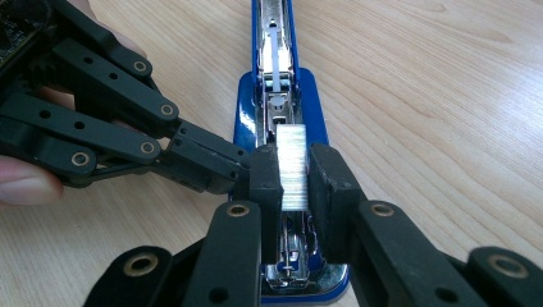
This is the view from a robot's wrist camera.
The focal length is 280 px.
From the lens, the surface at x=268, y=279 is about 113 mm away.
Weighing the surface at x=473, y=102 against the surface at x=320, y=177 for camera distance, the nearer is the surface at x=320, y=177.
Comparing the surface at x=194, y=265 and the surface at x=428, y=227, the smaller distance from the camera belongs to the surface at x=194, y=265.
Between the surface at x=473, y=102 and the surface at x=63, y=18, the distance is 216 mm.
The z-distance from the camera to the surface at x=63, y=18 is 103 mm.
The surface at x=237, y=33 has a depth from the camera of 213 mm.
